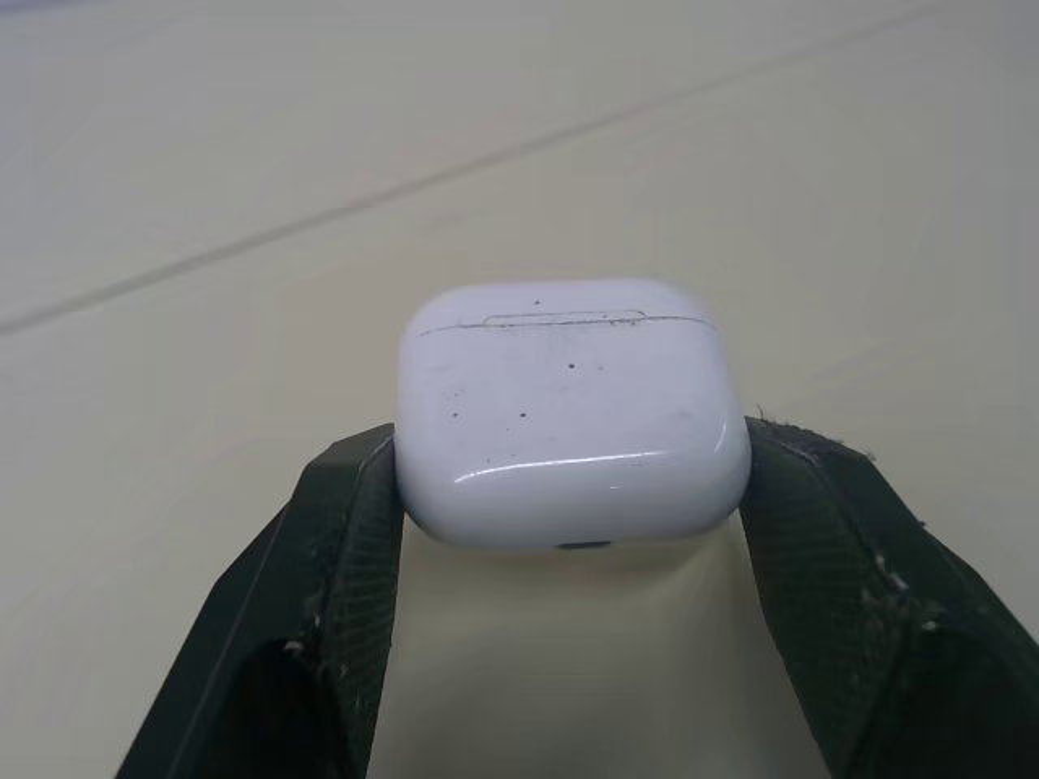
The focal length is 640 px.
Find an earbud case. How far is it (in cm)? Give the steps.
Position in the image: (570, 427)
Edges: (395, 425), (737, 403)
Span in pixels = √((737 − 395)² + (425 − 403)²) = 343 px
Real span ≈ 4.7 cm
Distance = focal length × real span / span in pixels = 640 × 4.7 / 343 = 8.8 cm
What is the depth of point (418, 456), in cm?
8.4
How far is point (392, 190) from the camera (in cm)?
18.9
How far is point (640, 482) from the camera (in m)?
0.081
